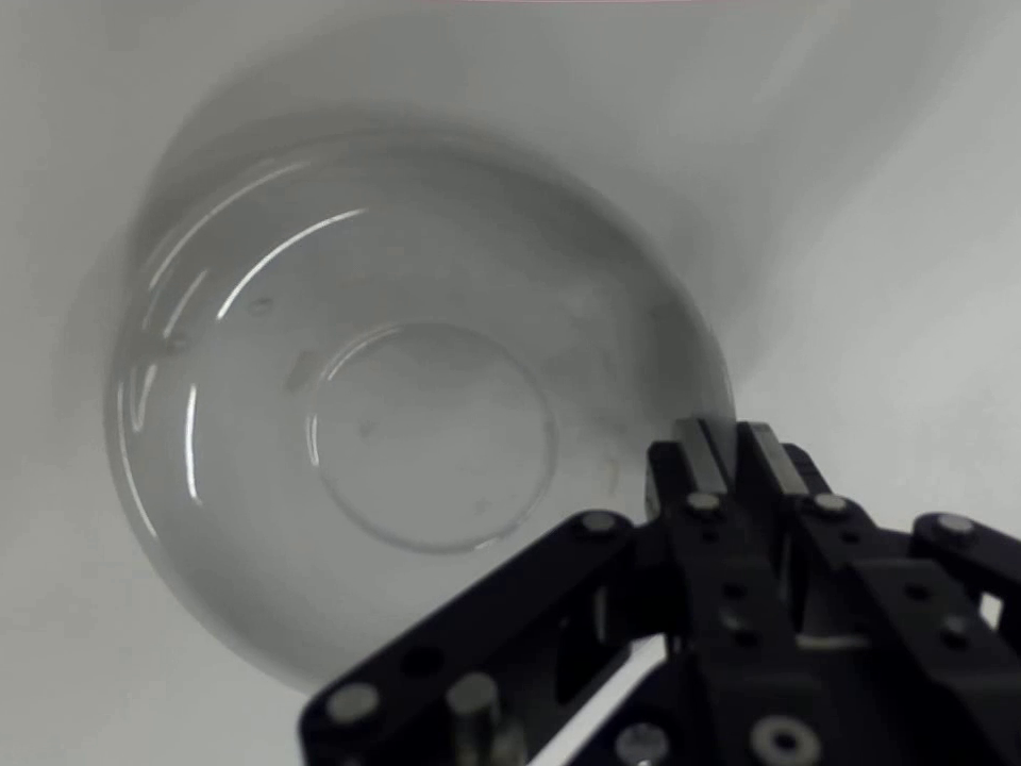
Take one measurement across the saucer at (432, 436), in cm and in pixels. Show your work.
Actual size ≈ 15.2 cm
Edges: (127, 509), (638, 241)
Size in pixels = √((638 - 127)² + (509 - 241)²) = 577 px
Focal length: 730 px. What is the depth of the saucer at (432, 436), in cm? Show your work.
Distance = focal length · actual size / size in pixels = 730 · 15.2 / 577 = 19.2 cm
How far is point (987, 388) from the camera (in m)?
0.181
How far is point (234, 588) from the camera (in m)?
0.204
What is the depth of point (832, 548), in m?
0.112
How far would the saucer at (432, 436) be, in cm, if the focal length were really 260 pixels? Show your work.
Distance = focal length · actual size / size in pixels = 260 · 15.2 / 577 = 6.8 cm
